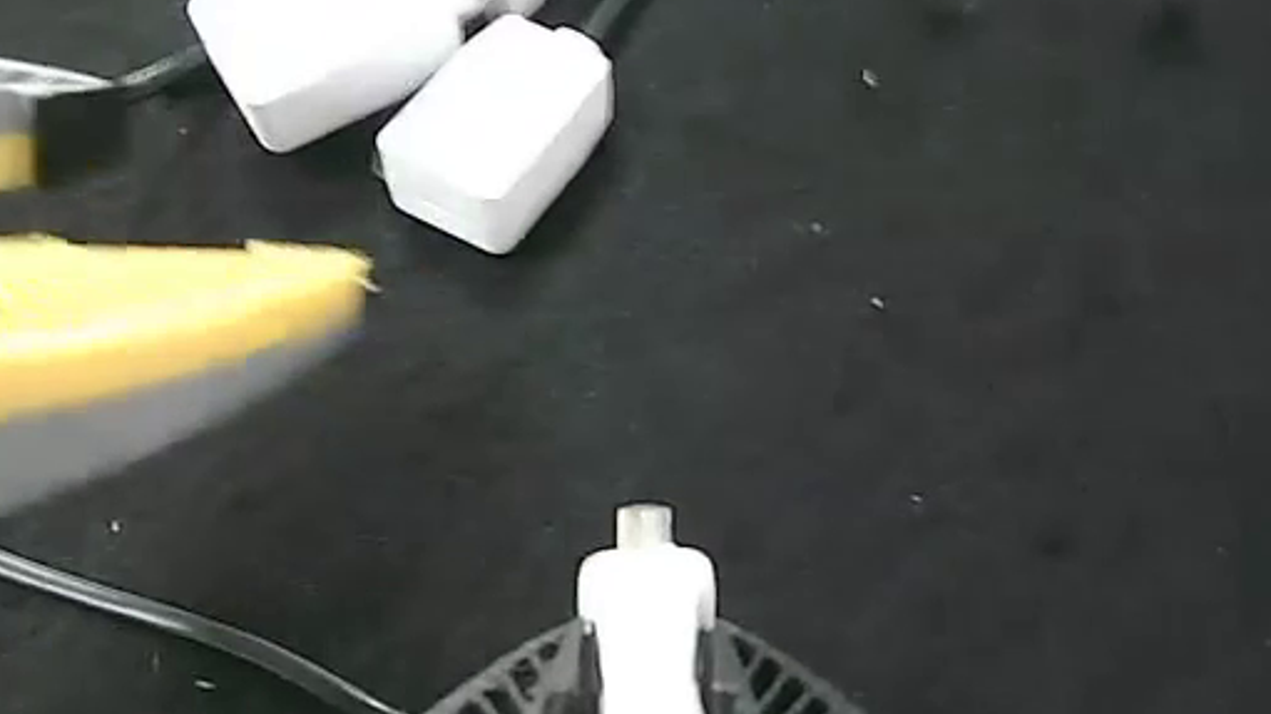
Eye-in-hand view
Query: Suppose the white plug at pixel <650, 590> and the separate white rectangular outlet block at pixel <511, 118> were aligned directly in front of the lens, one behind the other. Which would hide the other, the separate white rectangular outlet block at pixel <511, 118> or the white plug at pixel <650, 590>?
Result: The white plug.
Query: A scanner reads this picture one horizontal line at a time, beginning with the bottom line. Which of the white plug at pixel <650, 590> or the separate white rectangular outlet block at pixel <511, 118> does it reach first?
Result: The white plug.
